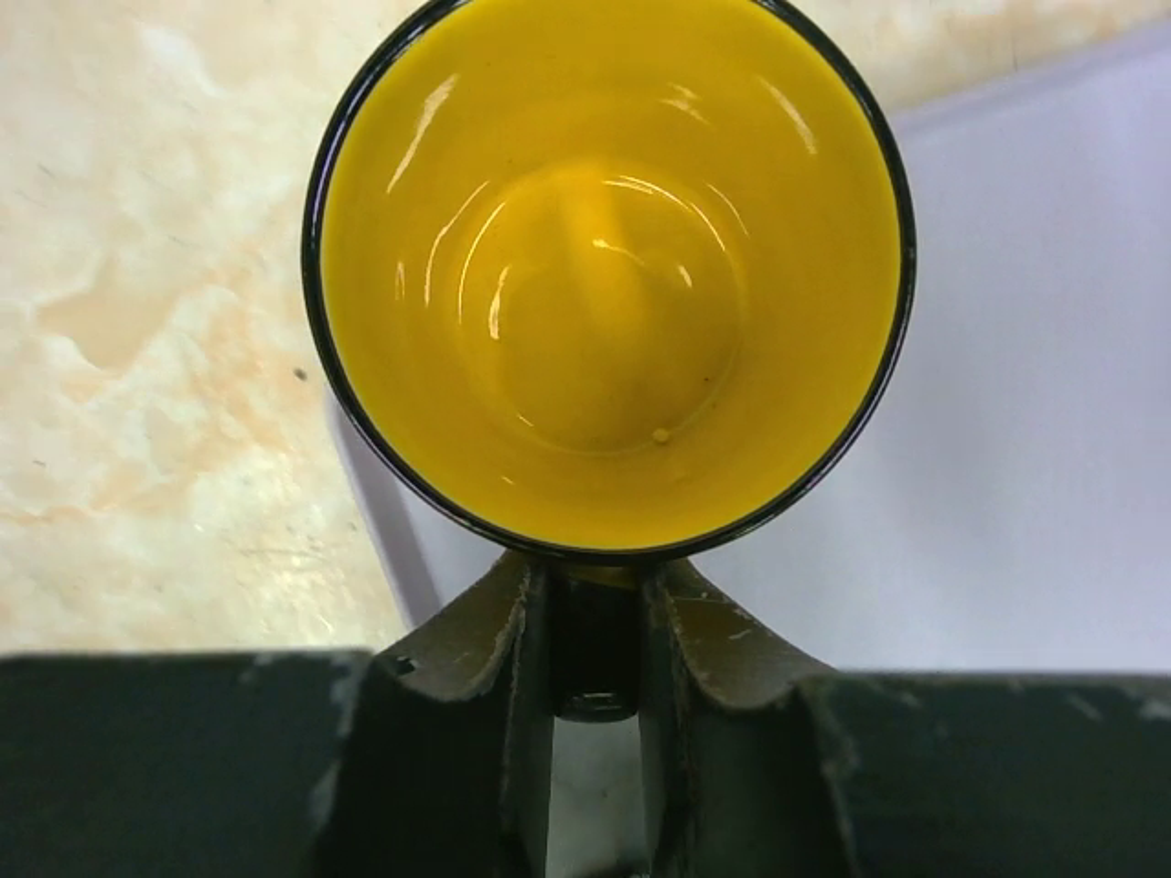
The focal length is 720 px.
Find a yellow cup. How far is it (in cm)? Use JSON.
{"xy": [608, 251], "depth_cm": 13.5}
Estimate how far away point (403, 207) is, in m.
0.11
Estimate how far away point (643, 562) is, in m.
0.10
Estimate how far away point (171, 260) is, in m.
0.21
